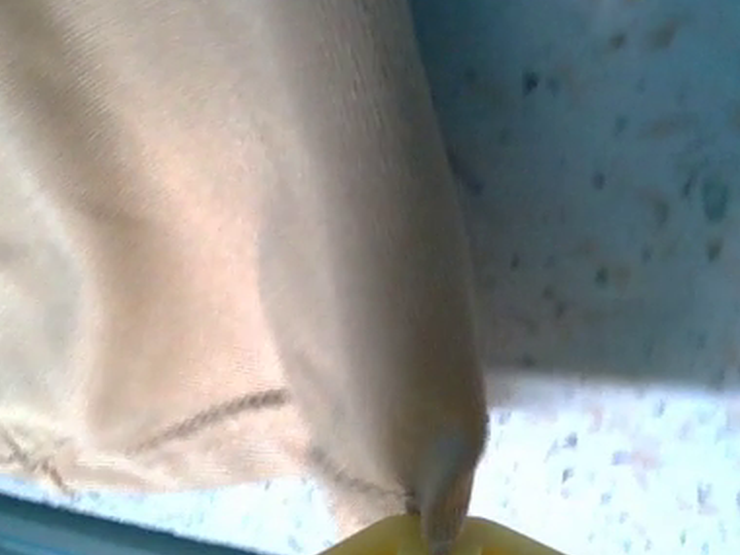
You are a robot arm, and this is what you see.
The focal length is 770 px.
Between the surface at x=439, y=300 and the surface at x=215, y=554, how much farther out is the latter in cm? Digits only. 13.4
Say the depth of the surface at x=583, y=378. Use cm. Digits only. 9.9
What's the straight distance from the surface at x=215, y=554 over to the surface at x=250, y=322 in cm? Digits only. 12.8
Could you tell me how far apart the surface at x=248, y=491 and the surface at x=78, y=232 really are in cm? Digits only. 8.9
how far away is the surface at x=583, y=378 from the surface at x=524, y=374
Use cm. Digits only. 0.8
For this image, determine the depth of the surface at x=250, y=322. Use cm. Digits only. 11.0
